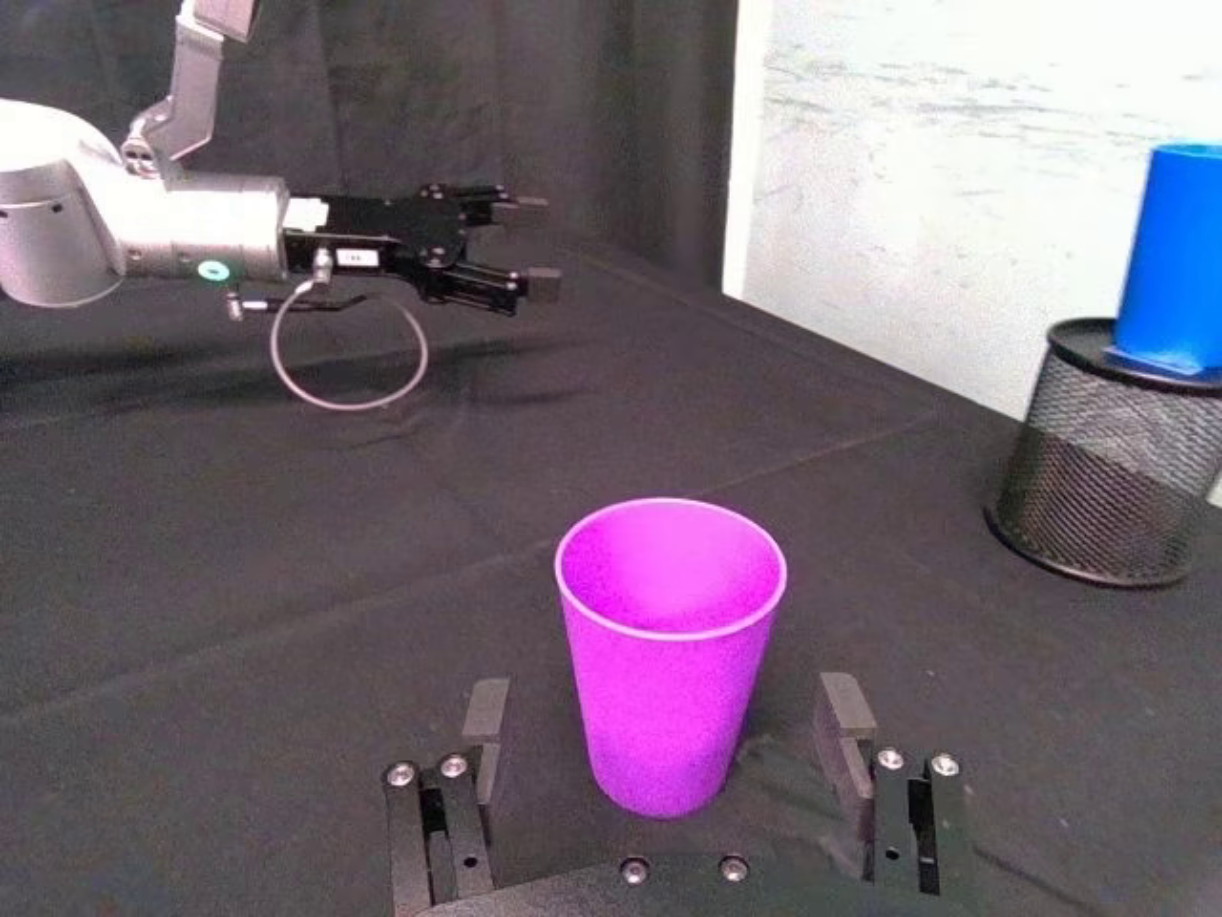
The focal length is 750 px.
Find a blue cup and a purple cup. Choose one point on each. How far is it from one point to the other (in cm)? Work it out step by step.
Blue cup: pixel (1175, 258), depth ≈ 29.9 cm
Purple cup: pixel (669, 652), depth ≈ 18.4 cm
Offset across the image ≈ 24.8 cm
Depth offset = 29.9 - 18.4 = 11.5 cm
Distance = √(offset across the image² + depth offset²) = √(24.8² + 11.5²) = 27.3 cm
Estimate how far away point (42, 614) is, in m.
0.307
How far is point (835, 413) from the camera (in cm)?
48.7
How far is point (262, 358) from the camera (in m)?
0.551
